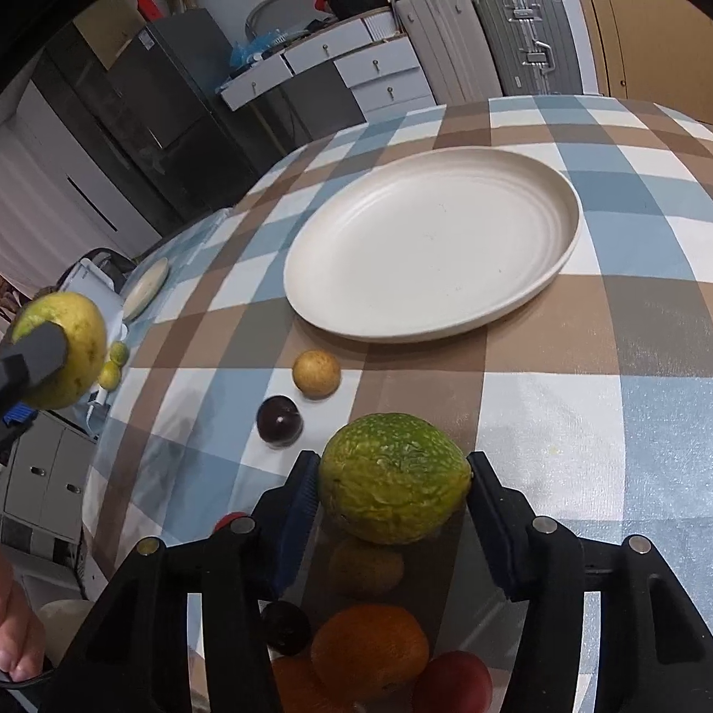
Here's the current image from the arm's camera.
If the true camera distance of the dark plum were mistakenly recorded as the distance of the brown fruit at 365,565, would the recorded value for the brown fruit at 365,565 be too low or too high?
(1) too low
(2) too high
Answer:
2
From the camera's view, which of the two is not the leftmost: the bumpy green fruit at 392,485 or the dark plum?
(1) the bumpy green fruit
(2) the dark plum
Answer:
1
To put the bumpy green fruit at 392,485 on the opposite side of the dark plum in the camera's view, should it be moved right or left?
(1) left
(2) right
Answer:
1
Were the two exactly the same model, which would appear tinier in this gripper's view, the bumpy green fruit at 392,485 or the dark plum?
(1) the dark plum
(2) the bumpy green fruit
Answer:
1
